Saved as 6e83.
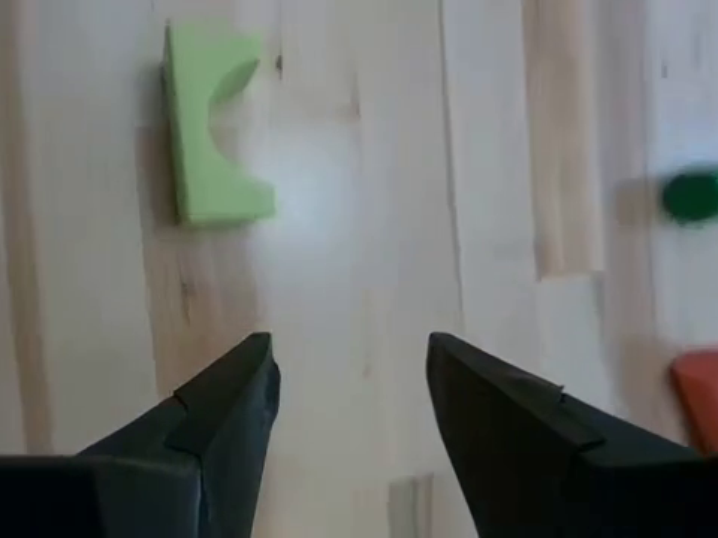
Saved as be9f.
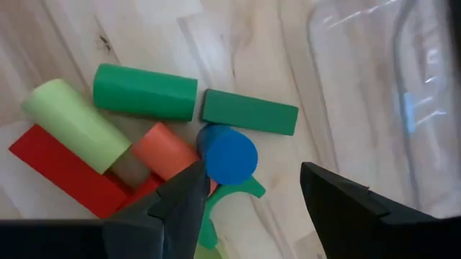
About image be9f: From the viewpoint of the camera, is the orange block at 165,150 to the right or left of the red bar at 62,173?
right
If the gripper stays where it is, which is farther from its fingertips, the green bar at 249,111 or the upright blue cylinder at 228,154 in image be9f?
the green bar
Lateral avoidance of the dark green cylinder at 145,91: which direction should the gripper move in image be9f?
right
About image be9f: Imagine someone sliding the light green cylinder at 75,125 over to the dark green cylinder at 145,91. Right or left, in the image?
right
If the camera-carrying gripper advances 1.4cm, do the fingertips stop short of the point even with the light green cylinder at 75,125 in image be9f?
yes
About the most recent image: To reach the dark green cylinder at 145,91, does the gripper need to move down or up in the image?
up
